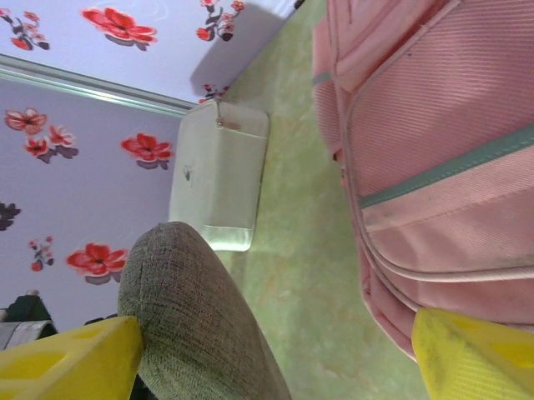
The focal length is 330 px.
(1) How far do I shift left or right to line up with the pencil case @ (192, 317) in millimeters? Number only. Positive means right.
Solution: -25
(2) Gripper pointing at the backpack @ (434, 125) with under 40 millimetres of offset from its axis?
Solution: no
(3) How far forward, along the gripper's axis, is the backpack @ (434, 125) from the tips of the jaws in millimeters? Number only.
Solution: 117
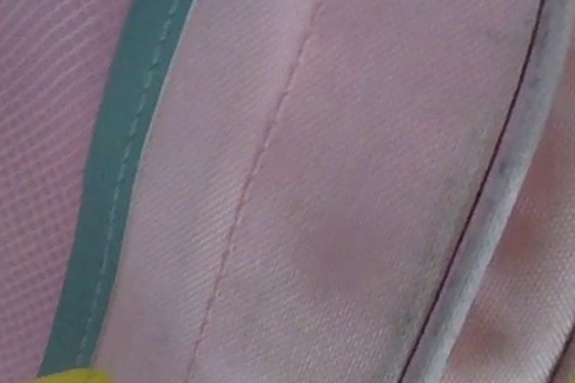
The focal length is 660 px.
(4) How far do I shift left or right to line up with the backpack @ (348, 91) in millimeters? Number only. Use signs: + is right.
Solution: +1
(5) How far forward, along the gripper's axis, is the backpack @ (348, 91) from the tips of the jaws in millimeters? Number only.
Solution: 21
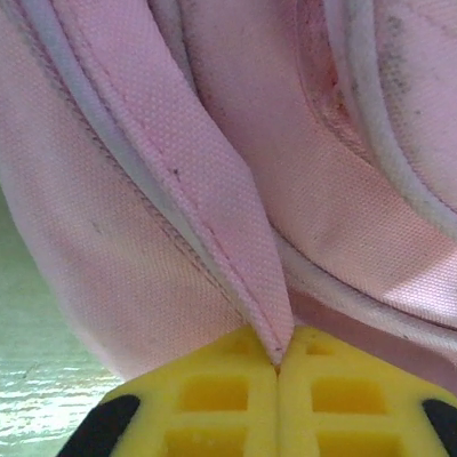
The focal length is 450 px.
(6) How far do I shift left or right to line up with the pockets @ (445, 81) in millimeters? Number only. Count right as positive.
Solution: +33
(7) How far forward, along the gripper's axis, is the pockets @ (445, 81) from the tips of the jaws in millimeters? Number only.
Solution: 19
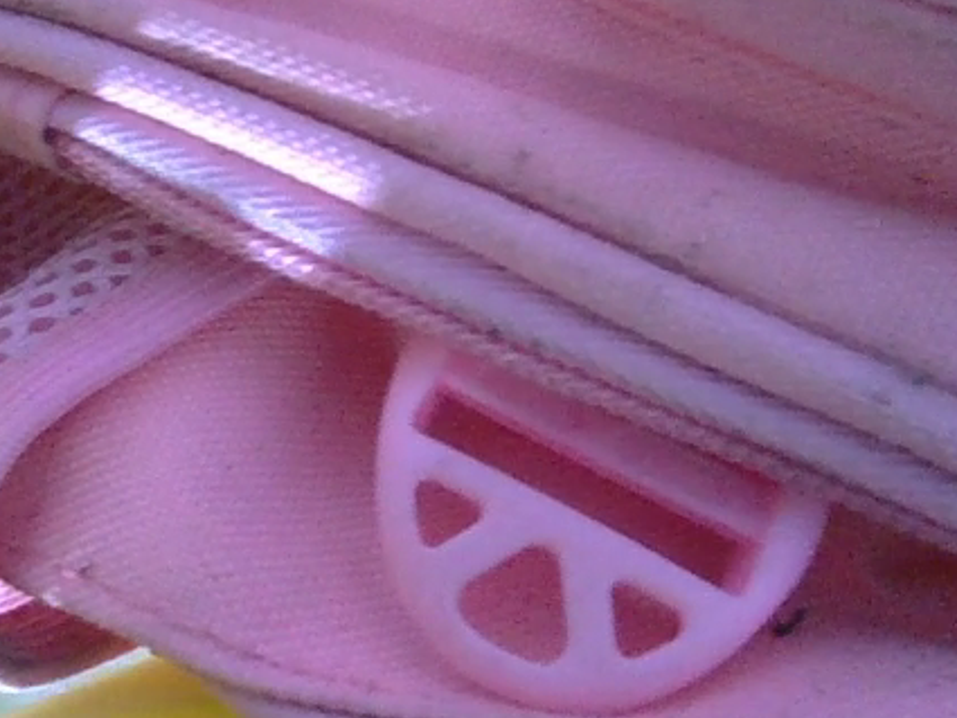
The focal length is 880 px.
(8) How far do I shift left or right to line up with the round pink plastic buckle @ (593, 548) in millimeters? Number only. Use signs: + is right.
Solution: +16
